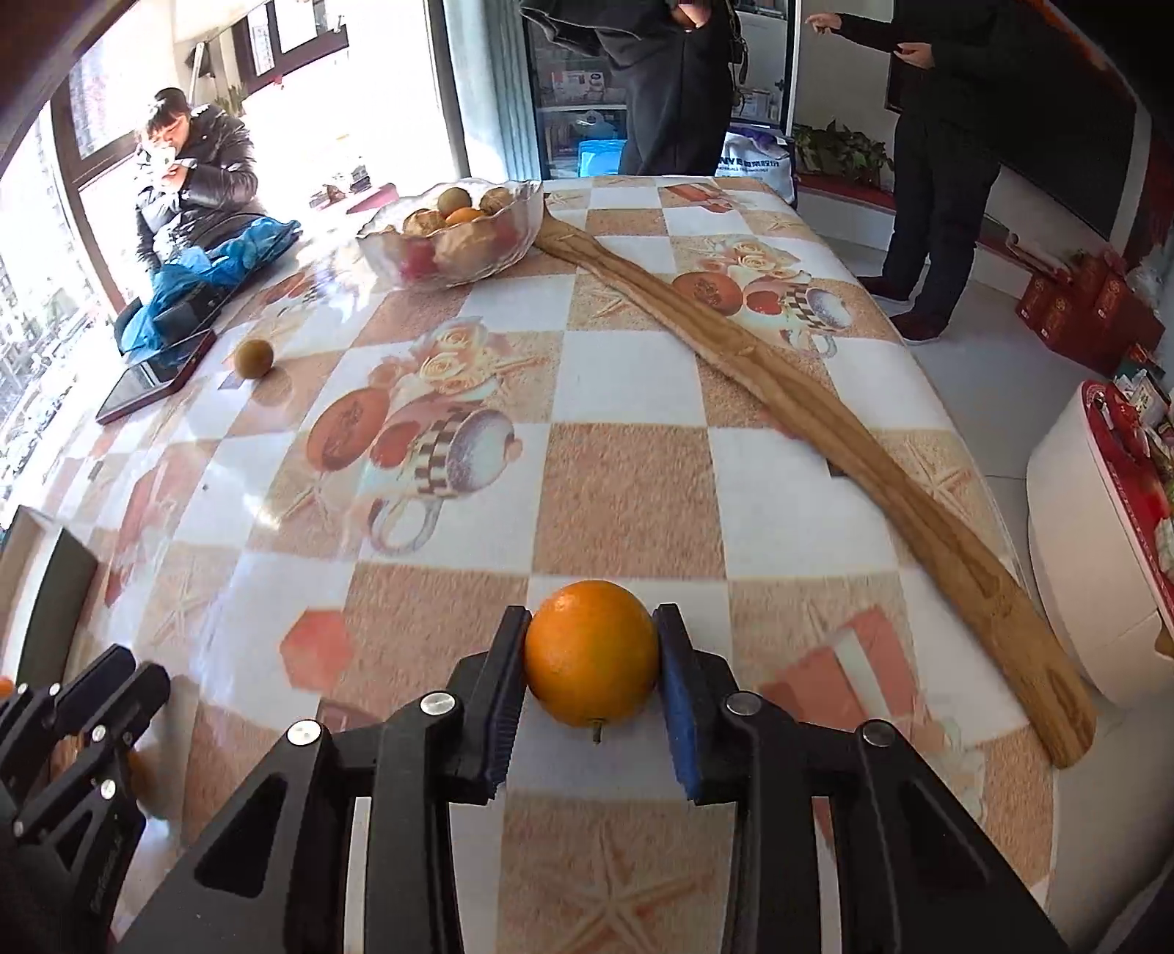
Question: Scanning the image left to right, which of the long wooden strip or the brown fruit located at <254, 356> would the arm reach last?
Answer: the long wooden strip

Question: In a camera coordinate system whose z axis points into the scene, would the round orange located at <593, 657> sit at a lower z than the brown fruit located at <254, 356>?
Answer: yes

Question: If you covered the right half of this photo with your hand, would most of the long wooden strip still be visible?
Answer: no

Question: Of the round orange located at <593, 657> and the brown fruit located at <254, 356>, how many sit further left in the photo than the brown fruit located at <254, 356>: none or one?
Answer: none

